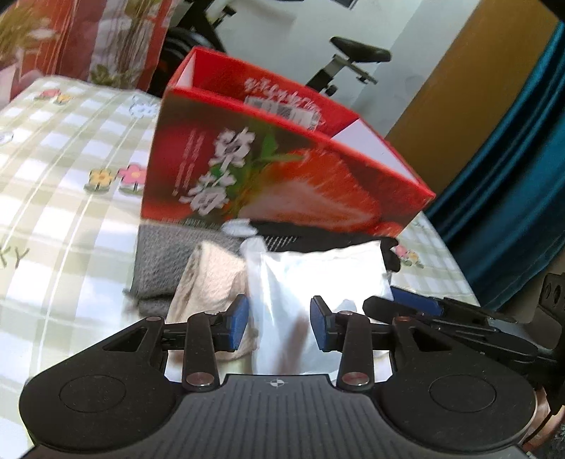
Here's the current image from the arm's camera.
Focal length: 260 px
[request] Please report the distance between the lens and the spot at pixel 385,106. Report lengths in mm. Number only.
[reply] 927
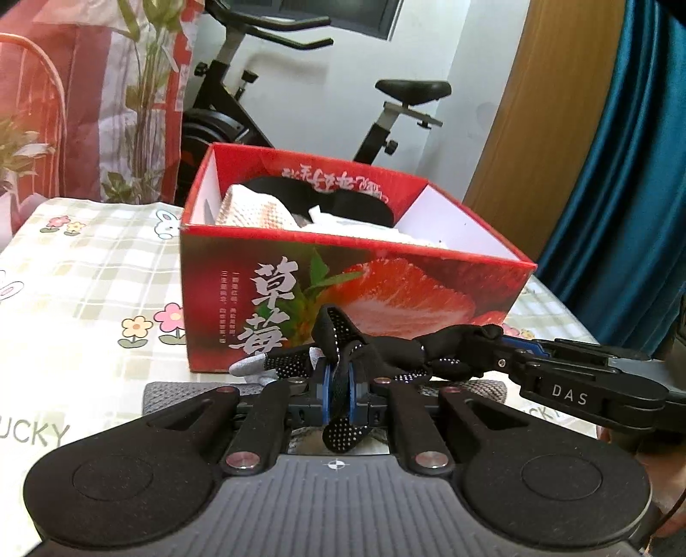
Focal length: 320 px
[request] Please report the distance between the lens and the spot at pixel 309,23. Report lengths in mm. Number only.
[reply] 597
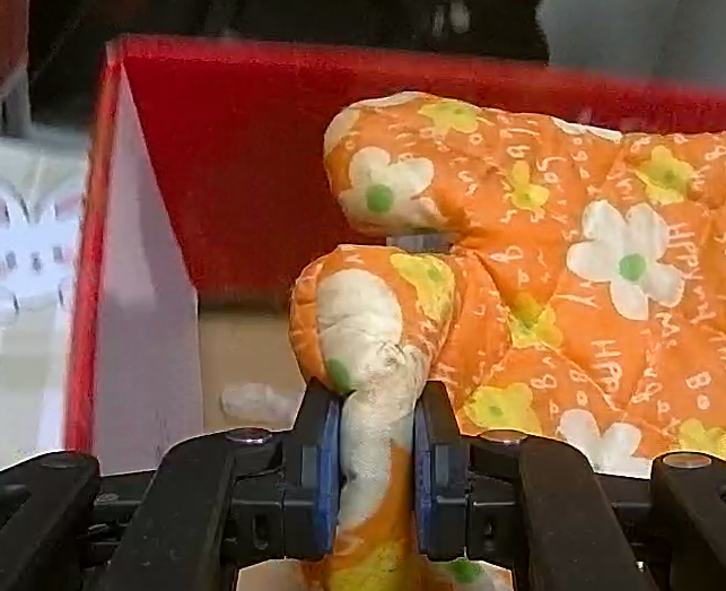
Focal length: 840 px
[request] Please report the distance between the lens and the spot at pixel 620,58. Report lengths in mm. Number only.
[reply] 1300
